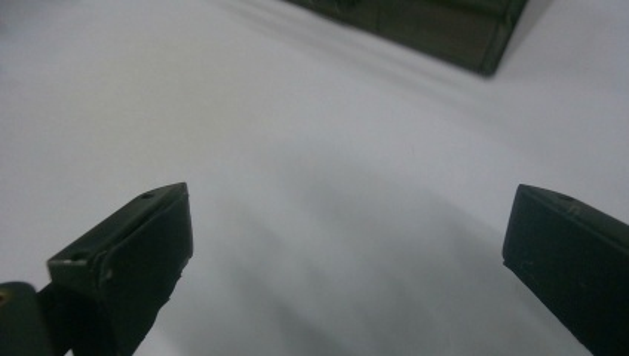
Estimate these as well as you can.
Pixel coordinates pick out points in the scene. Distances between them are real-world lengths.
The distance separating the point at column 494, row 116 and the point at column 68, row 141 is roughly 24.0 cm.
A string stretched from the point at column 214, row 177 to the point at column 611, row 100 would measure 21.5 cm.
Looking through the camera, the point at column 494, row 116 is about 17.3 cm away.
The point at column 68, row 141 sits 18.5 cm from the camera.
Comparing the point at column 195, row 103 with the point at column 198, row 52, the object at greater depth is the point at column 198, row 52.
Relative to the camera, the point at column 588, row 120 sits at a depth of 16.6 cm.
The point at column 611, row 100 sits 17.3 cm from the camera.
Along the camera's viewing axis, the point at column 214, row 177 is 16.3 cm out.
